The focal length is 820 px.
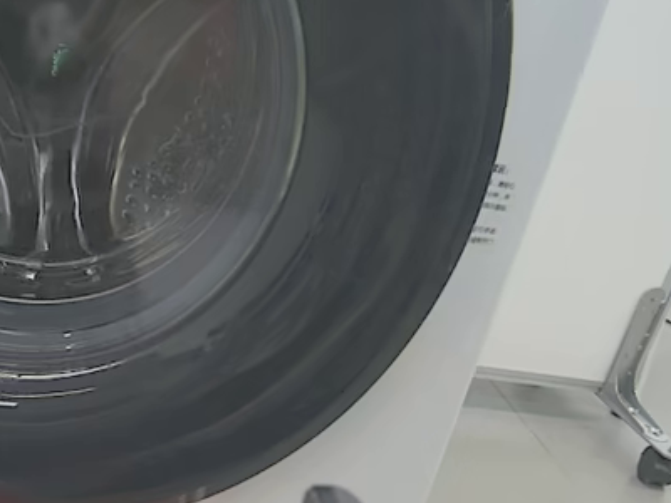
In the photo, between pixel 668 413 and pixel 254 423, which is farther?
pixel 668 413

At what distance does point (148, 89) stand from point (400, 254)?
6.53 inches

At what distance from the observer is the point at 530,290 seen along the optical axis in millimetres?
1254

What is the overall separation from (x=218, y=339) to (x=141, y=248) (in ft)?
0.250

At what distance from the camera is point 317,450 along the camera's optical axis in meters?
0.539

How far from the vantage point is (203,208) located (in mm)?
488

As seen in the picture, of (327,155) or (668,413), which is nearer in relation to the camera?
(327,155)

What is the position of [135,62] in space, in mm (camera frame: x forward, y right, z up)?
(471, -110, 104)

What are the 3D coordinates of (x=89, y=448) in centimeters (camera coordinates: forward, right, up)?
(46.0, -14.1, -11.4)

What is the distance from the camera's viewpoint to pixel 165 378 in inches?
18.26

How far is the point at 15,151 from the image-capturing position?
0.474 metres

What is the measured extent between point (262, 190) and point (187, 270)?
6.6cm

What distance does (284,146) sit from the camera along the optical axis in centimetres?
46.9

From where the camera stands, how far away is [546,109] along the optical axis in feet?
1.643

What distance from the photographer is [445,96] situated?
0.446 m

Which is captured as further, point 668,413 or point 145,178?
point 668,413

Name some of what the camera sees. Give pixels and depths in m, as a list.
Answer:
- drum [19,123]: 0.471 m

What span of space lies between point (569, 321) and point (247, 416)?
0.897 meters
